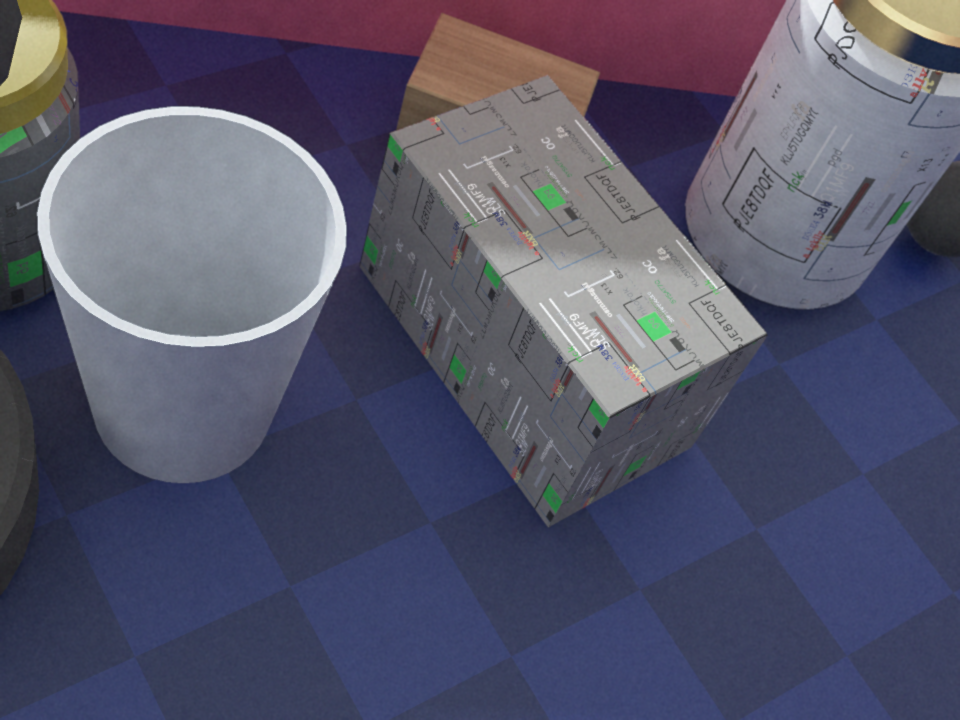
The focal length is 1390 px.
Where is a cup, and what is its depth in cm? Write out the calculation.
Location: (188, 267)
Edge pixels: (156, 109), (258, 446)
Span in pixels = sqrt((258 - 156)^2 + (446 - 109)^2) = 352 px
Actual span ≈ 11.6 cm
Distance = focal length * actual span / span in pixels = 1390 * 11.6 / 352 = 45.8 cm
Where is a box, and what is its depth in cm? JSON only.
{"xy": [552, 295], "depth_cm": 43.9}
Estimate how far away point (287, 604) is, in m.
0.446
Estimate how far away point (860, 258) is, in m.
0.529
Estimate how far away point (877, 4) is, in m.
0.440
